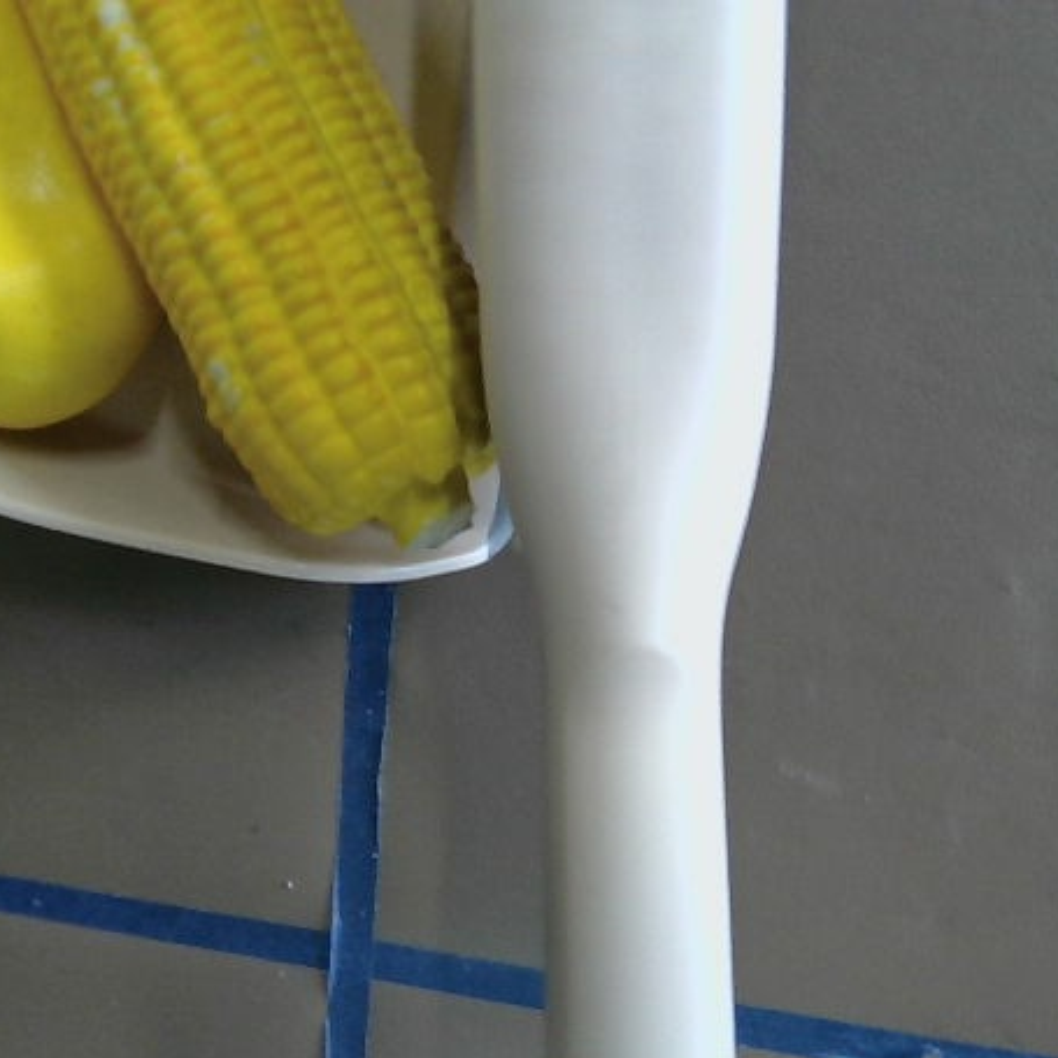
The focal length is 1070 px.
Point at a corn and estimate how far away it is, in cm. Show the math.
Location: (242, 138)
Edges: (161, 300), (426, 175)
Apparent size = √((426 - 161)² + (300 - 175)²) = 293 px
Physical size ≈ 4.6 cm
Distance = focal length · physical size / apparent size = 1070 · 4.6 / 293 = 16.8 cm
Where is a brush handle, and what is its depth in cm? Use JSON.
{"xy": [626, 115], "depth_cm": 12.4}
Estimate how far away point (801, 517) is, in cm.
21.5
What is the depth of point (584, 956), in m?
0.12
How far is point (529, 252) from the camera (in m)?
0.13
